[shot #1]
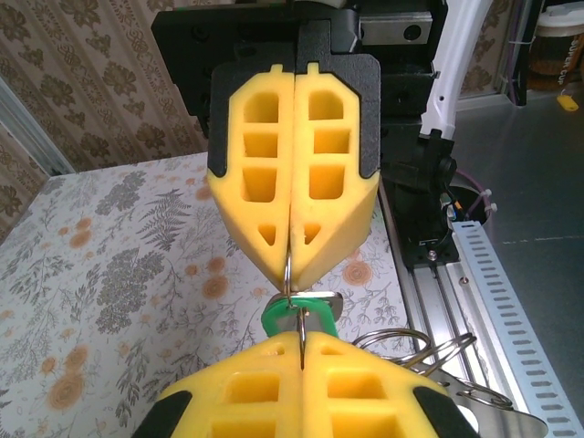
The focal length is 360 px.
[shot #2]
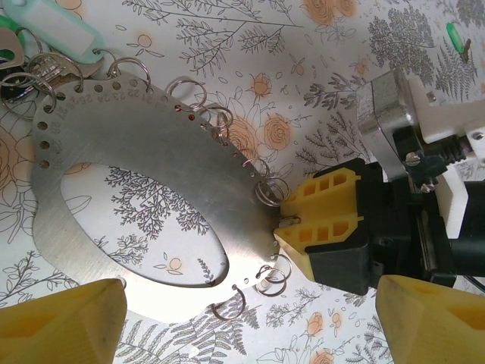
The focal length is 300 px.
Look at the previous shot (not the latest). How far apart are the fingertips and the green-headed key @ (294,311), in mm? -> about 12 mm
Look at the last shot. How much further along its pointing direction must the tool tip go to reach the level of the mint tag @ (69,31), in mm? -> about 110 mm
